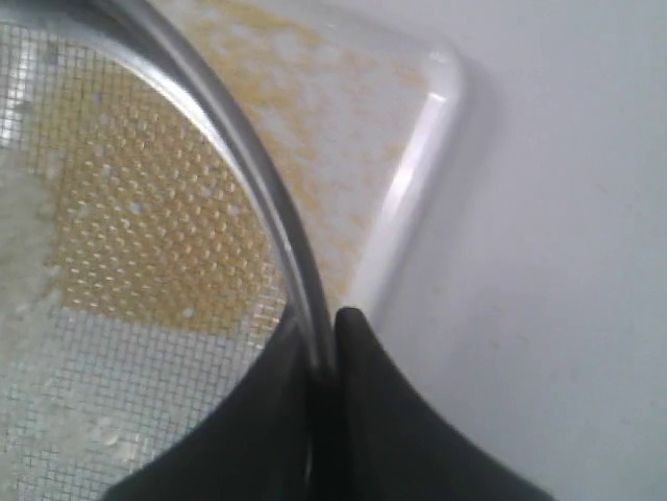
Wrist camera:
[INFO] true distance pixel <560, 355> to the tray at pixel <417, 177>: 4.7 inches
